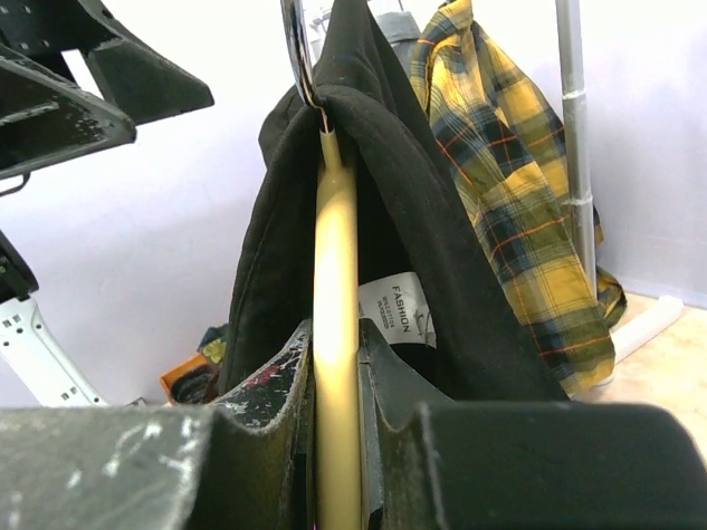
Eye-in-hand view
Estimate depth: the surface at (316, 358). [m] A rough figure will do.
0.11 meters
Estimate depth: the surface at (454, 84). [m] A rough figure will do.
0.44 meters
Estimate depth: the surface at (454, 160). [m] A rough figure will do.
0.42 meters
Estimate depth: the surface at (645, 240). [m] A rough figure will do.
0.71 meters
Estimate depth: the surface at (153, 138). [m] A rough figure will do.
0.77 meters
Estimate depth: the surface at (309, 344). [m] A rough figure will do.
0.12 meters
